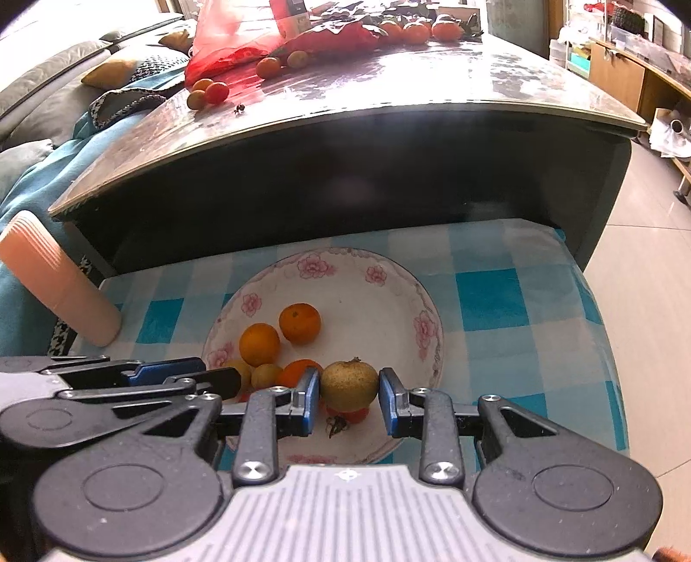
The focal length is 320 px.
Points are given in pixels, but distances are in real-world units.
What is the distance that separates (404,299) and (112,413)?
205 mm

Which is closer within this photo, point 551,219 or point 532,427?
point 532,427

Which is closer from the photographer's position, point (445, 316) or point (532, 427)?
point (532, 427)

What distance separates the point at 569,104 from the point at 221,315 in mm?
333

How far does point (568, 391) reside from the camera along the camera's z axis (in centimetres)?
19.0

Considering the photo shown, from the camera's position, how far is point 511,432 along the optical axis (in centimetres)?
6.7

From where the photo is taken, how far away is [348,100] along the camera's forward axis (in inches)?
8.00

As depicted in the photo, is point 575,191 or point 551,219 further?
point 551,219

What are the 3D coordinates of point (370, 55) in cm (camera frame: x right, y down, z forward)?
(3.0, -31.7, 32.5)

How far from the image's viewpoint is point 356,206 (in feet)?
0.926

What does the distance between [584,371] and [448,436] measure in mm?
202

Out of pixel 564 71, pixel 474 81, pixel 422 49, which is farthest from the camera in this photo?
pixel 422 49

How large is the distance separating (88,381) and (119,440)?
0.124m

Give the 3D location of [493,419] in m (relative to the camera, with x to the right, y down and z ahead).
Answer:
(0.039, 0.032, 0.075)

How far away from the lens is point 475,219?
0.285m

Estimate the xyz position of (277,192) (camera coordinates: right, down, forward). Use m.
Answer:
(-0.062, -0.096, 0.268)

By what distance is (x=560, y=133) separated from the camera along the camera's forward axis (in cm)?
18.9

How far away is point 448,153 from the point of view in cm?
22.6

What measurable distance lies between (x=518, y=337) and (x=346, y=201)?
185mm

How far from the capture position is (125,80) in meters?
0.745

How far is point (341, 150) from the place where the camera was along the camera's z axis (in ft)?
0.754

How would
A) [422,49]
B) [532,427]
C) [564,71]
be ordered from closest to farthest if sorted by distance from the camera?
1. [532,427]
2. [564,71]
3. [422,49]

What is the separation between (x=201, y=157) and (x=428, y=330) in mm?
226
